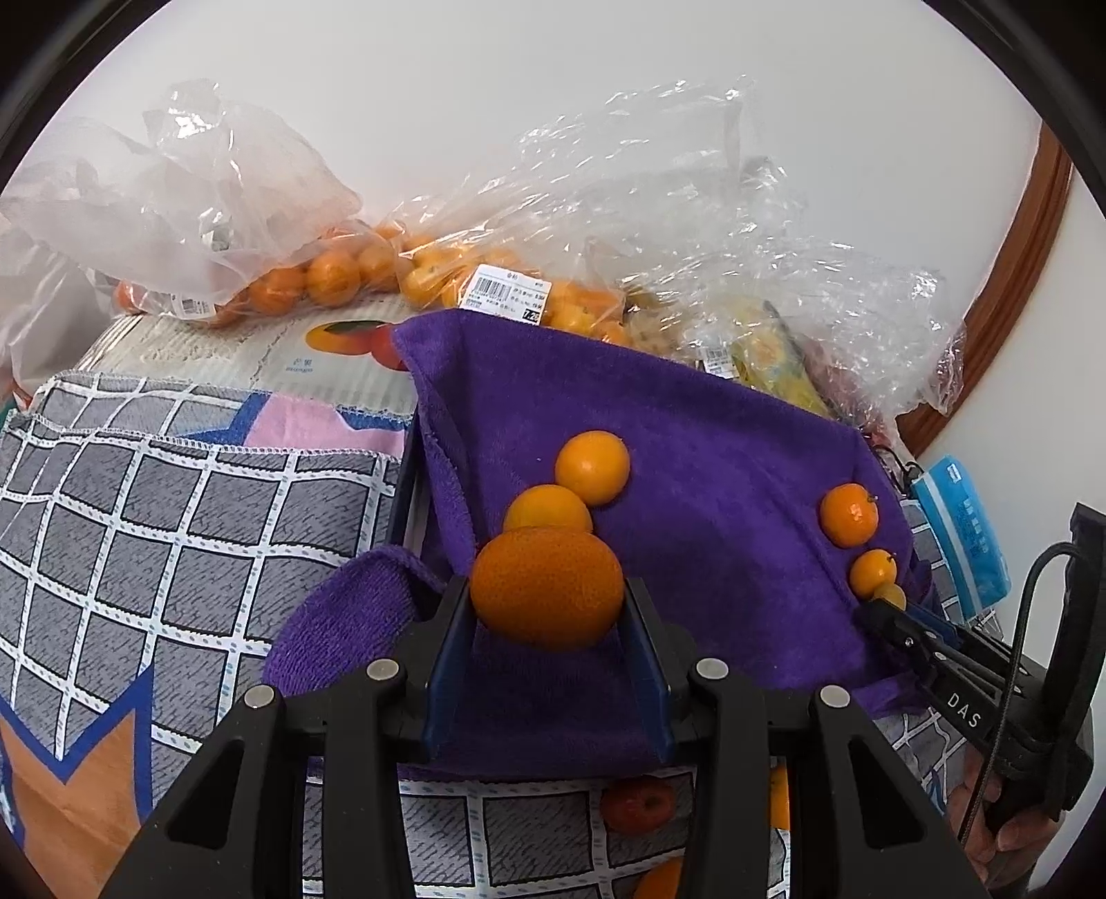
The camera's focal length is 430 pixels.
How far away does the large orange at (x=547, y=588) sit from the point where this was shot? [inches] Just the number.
3.9

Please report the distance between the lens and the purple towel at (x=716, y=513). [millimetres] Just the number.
218

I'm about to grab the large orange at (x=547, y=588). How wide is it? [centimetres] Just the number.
3.8

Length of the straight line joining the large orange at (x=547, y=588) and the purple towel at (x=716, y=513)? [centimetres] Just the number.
15.1

